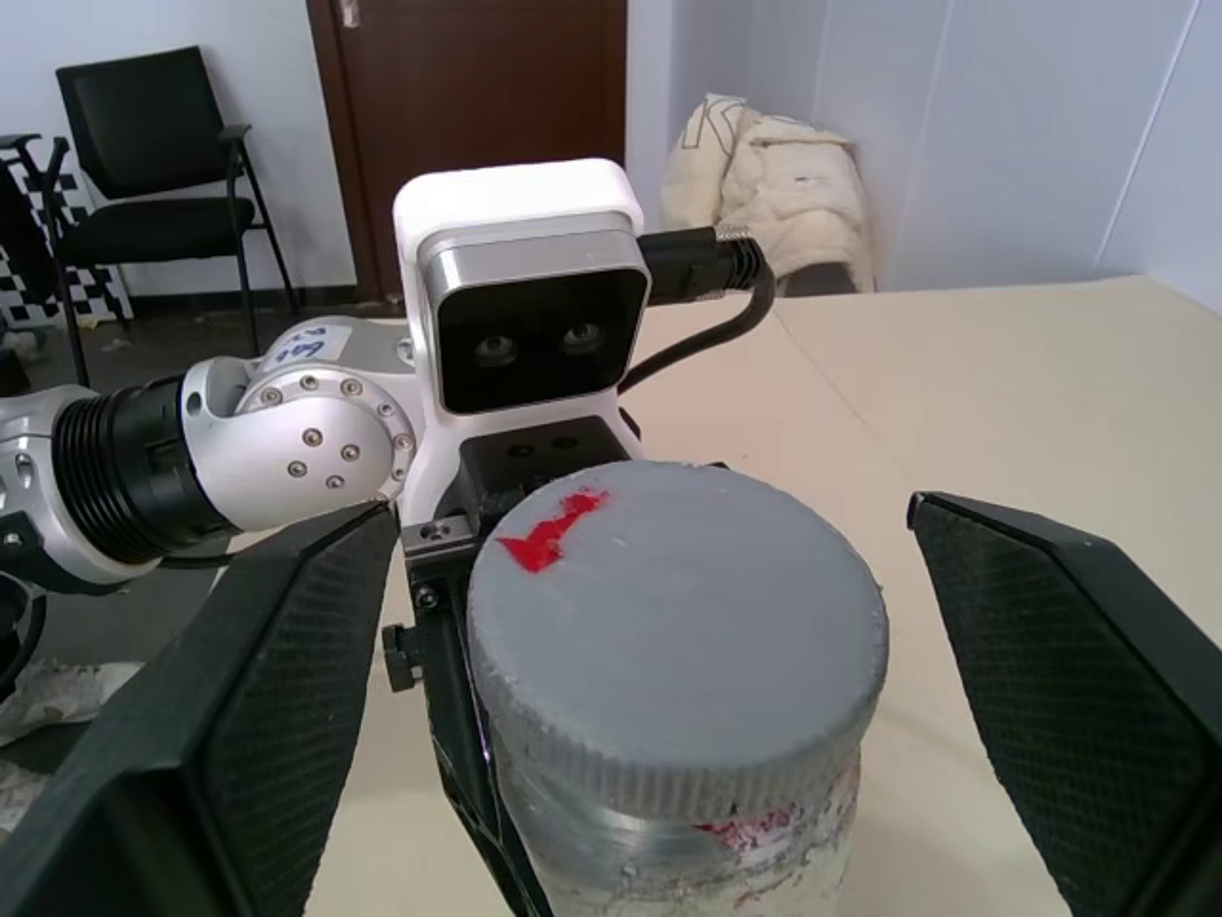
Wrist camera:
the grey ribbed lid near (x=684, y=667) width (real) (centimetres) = 4.4
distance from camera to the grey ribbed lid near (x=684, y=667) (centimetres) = 7.5
